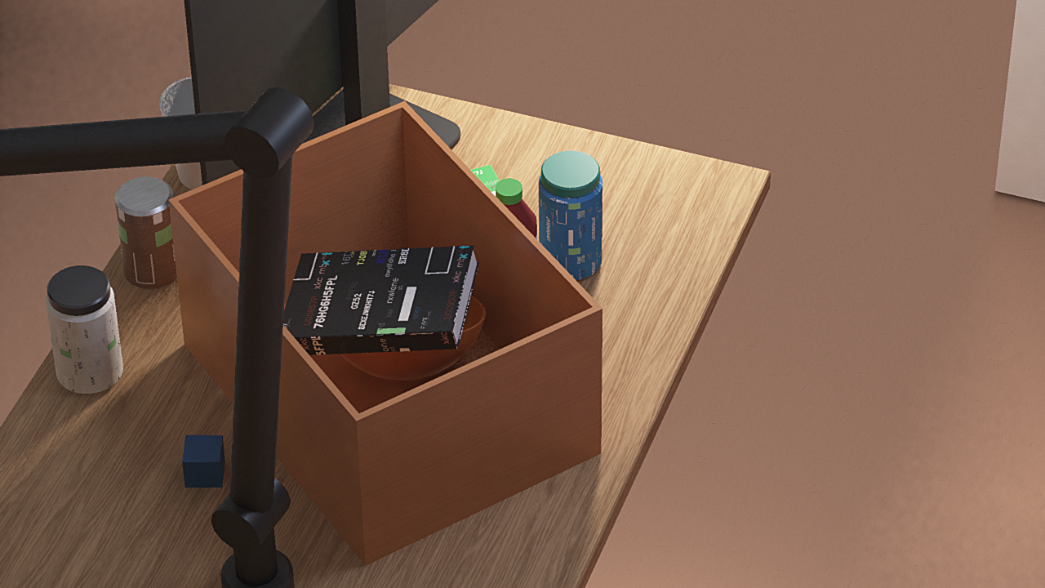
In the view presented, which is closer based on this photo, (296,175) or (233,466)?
(233,466)

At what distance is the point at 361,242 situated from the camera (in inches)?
155.04

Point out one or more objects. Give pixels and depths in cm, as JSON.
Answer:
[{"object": "can", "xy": [146, 232], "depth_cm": 388.3}]

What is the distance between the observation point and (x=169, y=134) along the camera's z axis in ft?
10.337

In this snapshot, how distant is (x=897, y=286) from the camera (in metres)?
5.120

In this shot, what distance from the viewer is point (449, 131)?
412.9 cm

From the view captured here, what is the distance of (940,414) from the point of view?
193.98 inches

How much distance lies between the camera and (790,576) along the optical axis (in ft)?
15.442

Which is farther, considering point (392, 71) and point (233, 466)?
point (392, 71)

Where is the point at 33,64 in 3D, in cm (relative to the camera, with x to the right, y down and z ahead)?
(-78.5, -36.9, 551.2)

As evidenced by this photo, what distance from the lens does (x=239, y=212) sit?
3796 mm

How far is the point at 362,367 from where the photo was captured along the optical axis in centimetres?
376.8

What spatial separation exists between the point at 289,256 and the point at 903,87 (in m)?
1.812

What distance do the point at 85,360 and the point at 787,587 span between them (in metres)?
1.281

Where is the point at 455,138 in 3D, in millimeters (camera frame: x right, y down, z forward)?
(-80, -186, 4121)

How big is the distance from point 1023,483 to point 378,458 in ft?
5.064

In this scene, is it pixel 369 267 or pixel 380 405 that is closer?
pixel 380 405

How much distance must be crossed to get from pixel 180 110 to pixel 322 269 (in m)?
0.394
